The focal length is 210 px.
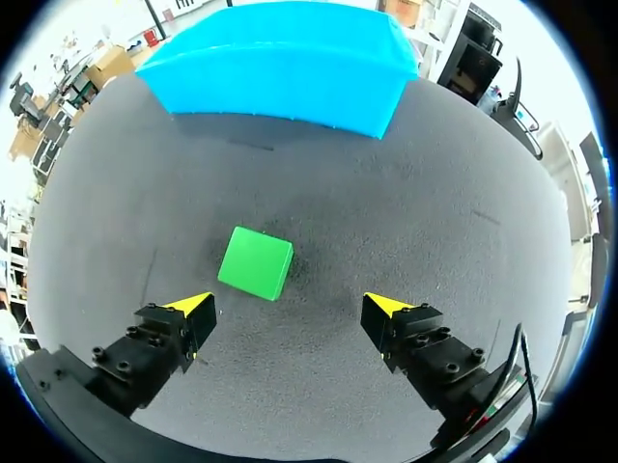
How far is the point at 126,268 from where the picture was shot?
12.0 cm

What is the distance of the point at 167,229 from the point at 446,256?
19.9cm

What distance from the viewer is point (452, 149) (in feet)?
0.448

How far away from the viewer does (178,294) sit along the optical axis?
115mm

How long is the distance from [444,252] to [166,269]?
0.194 m

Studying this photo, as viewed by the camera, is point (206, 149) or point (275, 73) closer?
point (275, 73)

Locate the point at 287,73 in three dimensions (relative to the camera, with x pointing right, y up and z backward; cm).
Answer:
(-0.7, 9.9, -10.6)

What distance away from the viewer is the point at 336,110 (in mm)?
130

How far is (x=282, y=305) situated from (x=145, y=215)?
12.8 centimetres

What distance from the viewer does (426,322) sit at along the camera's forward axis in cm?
6.4

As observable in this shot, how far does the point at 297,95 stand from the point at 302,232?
0.098 meters

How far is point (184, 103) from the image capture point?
148mm

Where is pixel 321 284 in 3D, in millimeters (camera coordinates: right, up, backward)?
(13, -34, -114)

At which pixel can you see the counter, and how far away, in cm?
(435,222), 12.0 cm

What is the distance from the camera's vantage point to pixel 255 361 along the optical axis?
10.2cm

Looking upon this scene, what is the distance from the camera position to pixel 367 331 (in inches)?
3.69

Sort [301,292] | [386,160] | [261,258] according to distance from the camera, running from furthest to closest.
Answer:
[386,160], [301,292], [261,258]

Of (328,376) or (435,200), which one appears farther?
(435,200)
